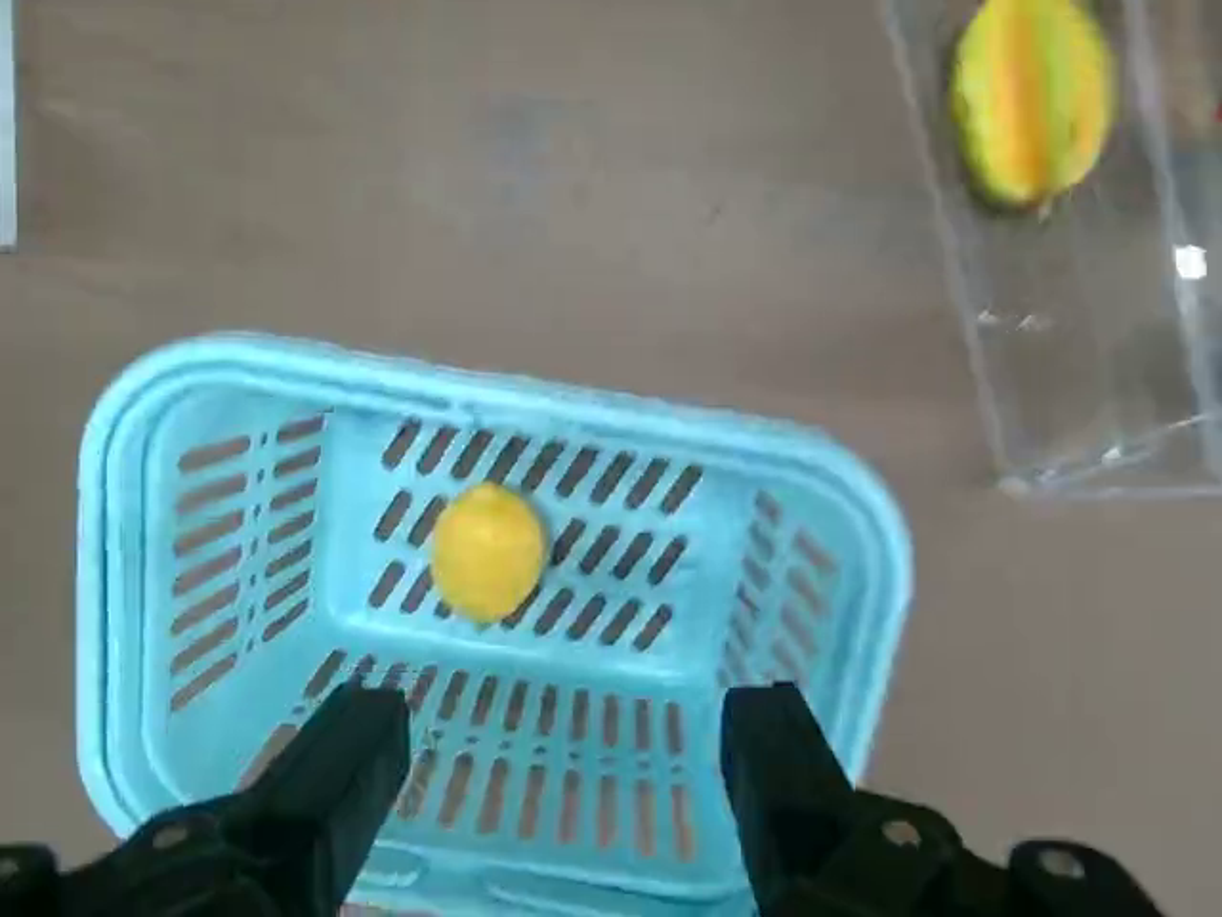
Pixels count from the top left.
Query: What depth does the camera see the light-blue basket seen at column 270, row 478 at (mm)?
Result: 384 millimeters
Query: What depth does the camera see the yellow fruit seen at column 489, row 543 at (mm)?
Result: 412 millimeters
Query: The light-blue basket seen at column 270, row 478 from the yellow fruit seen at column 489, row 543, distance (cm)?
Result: 11.9 centimeters
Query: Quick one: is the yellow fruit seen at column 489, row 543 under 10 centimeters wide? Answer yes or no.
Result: Yes
